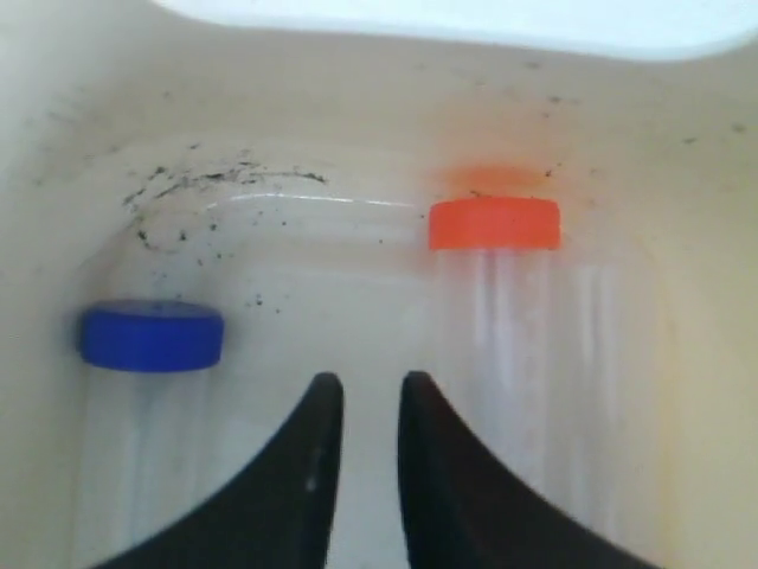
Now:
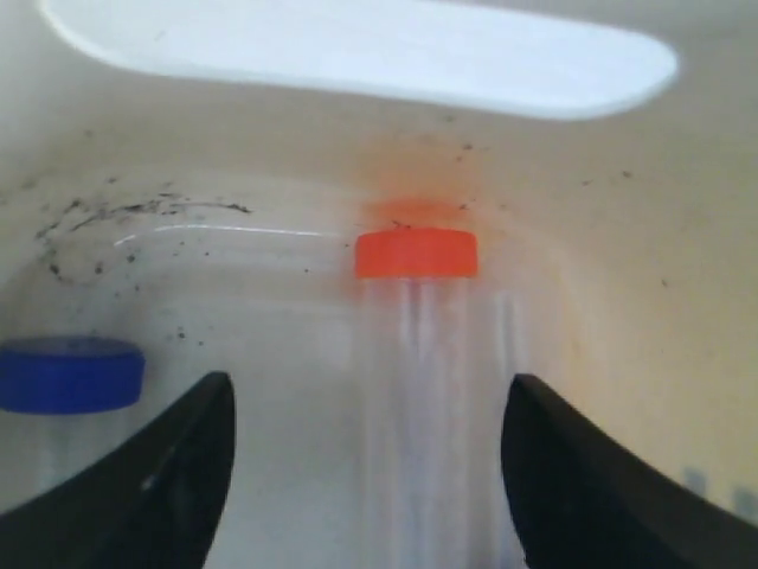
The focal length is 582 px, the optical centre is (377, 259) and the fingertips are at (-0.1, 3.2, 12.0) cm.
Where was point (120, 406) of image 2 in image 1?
[201, 367]
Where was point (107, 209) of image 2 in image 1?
[189, 177]
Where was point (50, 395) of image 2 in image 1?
[141, 352]
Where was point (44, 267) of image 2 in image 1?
[132, 233]
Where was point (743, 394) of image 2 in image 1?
out of view
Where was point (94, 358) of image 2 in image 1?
[176, 320]
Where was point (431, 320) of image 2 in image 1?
[509, 294]
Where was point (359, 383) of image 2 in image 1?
[433, 356]
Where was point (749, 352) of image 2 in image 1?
out of view
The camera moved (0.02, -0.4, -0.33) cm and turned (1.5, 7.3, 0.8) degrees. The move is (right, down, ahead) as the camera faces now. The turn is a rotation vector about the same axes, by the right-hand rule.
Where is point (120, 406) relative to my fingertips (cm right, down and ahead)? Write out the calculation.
Match in image 1: (201, 367)
Lens distortion: small
Corrected for the turn = (201, 367) rotated by (-1.5, -7.3, -0.8) degrees = (117, 392)
Parallax in y = 392 - 406 = -14 px
Pixels from centre = 392 - 259 = 133 px
Depth = (focal length · move down - pixels from centre · move ahead) / parallax = (582 · (-0.4) - 133 · (-0.33)) / (-14) = (-232.8 - (-43.89)) / (-14) = -188.91 / (-14) = 13.5 cm
Right of the camera = (x - centre x) · depth / focal length = (120 - 377) · 13.5 / 582 = -6.0 cm
Down from the camera = (y - centre y) · depth / focal length = (406 - 259) · 13.5 / 582 = 3.4 cm
Offset = (right, down, depth) - fingertips = (-6.0, 3.4, 13.5) - (-0.1, 3.2, 12.0) = (-5.9, 0.2, 1.5) cm
Would closing now pinch that exact spot? no
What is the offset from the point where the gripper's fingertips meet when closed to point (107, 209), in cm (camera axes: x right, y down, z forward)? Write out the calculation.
Match in image 1: (189, 177)
Lens distortion: small
Corrected for the turn = (189, 177) rotated by (-1.5, -7.3, -0.8) degrees = (103, 192)
Parallax in y = 192 - 209 = -17 px
Pixels from centre = 192 - 259 = -67 px
Depth = (focal length · move down - pixels from centre · move ahead) / parallax = (582 · (-0.4) - (-67) · (-0.33)) / (-17) = (-232.8 - 22.11) / (-17) = -254.91 / (-17) = 15.0 cm
Right of the camera = (x - centre x) · depth / focal length = (107 - 377) · 15.0 / 582 = -7.0 cm
Down from the camera = (y - centre y) · depth / focal length = (209 - 259) · 15.0 / 582 = -1.3 cm
Offset = (right, down, depth) - fingertips = (-7.0, -1.3, 15.0) - (-0.1, 3.2, 12.0) = (-6.9, -4.5, 3.0) cm
Would closing now pinch that exact spot? no
